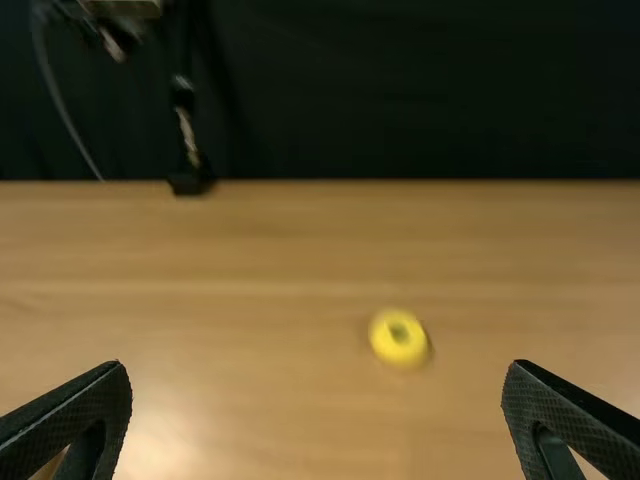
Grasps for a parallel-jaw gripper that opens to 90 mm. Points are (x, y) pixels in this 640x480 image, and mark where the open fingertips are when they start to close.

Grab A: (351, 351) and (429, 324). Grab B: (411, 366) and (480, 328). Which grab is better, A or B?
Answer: A

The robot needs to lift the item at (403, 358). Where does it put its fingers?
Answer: [[358, 336], [436, 352]]

